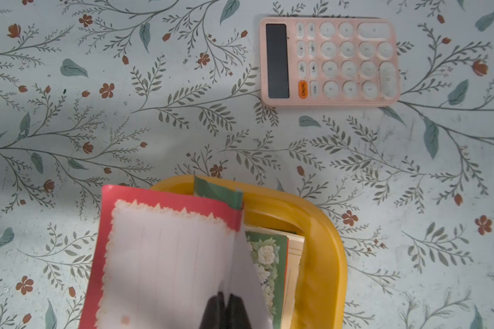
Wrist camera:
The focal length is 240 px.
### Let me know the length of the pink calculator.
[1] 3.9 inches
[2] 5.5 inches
[2] 5.5 inches

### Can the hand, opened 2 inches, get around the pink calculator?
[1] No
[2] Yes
[1] No

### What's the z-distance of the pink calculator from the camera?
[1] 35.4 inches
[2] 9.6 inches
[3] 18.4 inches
[2] 9.6 inches

